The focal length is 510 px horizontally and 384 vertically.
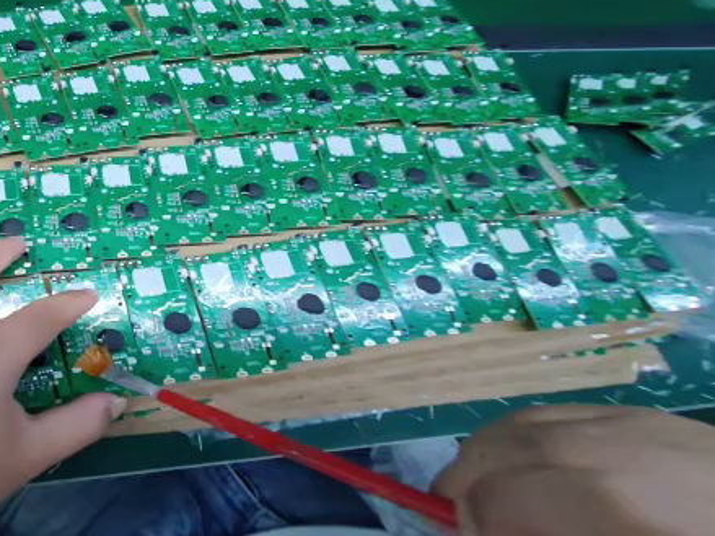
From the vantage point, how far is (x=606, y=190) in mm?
378

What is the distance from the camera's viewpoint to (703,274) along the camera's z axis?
1.619 feet

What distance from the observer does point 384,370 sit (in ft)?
0.975

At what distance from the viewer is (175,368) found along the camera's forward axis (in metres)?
0.223

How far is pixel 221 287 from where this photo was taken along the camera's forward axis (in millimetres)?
244

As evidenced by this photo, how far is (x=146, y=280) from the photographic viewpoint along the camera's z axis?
22.6cm

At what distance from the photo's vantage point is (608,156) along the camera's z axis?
1.779 feet

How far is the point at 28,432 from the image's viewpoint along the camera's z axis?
6.31 inches

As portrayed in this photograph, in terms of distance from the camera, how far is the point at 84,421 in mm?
183
